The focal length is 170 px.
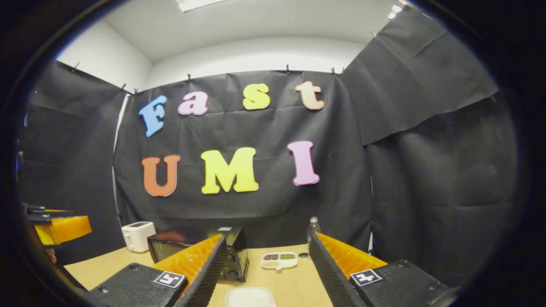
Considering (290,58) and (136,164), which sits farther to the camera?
(290,58)

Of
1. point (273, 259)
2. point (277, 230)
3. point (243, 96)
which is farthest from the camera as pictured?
point (243, 96)

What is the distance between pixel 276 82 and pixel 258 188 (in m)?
0.90

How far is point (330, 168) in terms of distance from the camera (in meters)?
1.04

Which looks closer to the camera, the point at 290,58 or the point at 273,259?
the point at 273,259

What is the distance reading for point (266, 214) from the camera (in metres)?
0.94

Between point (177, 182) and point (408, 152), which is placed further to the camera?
point (177, 182)

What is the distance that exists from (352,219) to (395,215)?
1.015ft

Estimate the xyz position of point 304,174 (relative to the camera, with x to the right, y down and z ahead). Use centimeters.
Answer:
(19.4, 14.0, 100.4)

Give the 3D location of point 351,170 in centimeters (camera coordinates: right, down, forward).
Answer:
(51.5, 11.2, 102.0)

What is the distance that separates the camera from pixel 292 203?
96.3cm

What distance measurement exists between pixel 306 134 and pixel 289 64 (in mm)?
797

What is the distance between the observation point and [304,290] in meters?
0.36

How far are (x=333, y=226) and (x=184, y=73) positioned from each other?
1.83 meters

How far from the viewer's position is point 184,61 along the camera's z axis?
1.29 metres

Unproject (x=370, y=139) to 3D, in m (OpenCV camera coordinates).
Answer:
(0.646, -0.125, 0.980)

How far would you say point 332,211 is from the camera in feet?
3.13

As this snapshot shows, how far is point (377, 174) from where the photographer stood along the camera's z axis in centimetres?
91.1

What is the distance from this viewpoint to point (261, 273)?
49.9 centimetres

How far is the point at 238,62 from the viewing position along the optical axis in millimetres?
1295

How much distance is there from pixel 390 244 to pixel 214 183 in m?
1.19

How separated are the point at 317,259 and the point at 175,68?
1.88 m

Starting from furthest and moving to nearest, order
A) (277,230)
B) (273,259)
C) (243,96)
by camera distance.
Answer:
(243,96), (277,230), (273,259)
